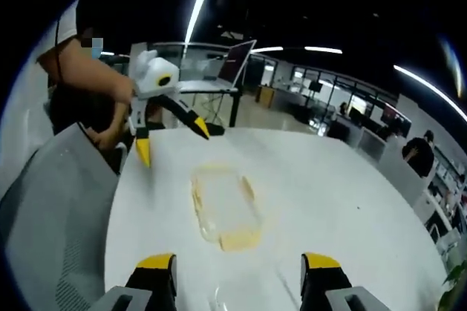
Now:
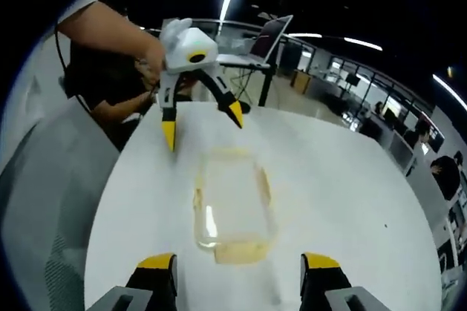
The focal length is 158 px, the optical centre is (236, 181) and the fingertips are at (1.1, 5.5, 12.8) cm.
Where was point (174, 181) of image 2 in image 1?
[172, 196]
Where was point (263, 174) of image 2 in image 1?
[245, 182]
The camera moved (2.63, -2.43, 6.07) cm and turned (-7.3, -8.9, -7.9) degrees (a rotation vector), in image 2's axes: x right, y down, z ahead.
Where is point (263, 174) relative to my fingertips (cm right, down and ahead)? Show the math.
Same point in image 1: (245, 182)
Lens distortion: too large to triangulate
Depth ≈ 27.8 cm
Right of the camera = (x - centre x) * depth / focal length = (263 - 236) * 27.8 / 158 = 4.8 cm
Down from the camera = (y - centre y) * depth / focal length = (174 - 181) * 27.8 / 158 = -1.2 cm
Offset = (right, down, depth) - fingertips = (4.8, -1.2, 27.8) - (1.1, 5.5, 12.8) = (3.7, -6.7, 15.0) cm
Would closing now pinch that exact spot? no
